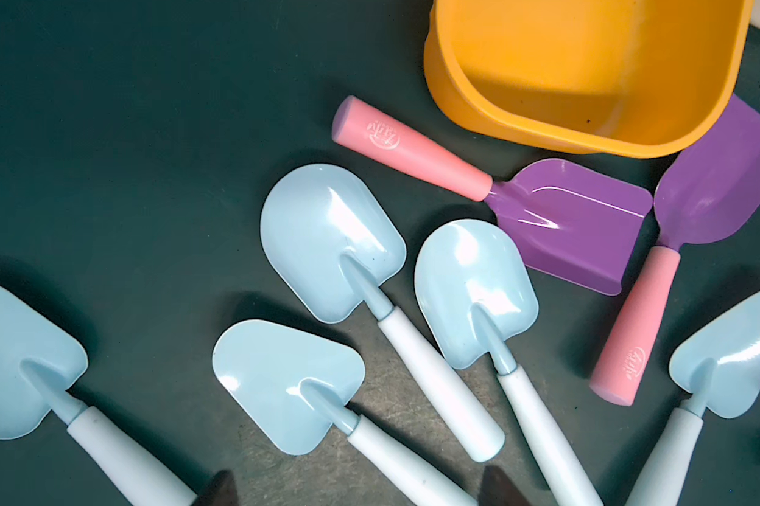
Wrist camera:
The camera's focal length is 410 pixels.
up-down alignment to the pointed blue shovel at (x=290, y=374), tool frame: 97 mm down
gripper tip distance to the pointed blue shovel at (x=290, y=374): 161 mm
